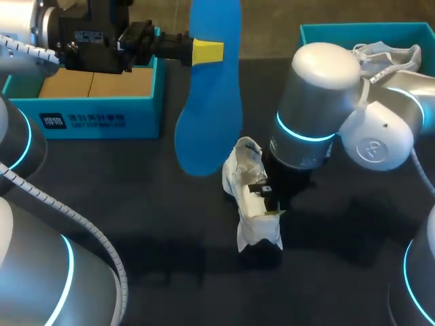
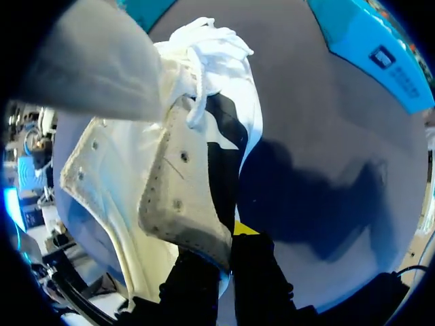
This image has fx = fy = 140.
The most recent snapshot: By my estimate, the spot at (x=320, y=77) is 155 mm from the camera.
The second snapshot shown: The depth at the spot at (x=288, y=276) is 169 mm.
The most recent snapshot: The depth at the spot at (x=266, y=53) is 165 mm.
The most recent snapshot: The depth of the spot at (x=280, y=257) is 171 mm.
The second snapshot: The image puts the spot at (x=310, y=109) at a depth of 161 mm.
